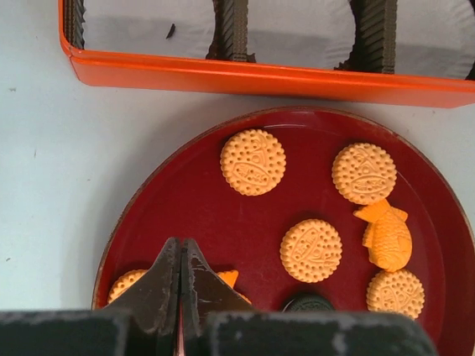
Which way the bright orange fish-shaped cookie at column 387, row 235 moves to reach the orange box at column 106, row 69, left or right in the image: left.
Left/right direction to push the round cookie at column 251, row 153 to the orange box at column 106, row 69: left.
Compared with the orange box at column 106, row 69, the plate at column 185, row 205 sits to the right in the photo.
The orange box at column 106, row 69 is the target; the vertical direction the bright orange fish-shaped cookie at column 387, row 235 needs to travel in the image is up.
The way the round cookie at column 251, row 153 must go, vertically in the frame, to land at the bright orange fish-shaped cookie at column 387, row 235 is down.
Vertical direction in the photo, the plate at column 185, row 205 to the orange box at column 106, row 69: up.
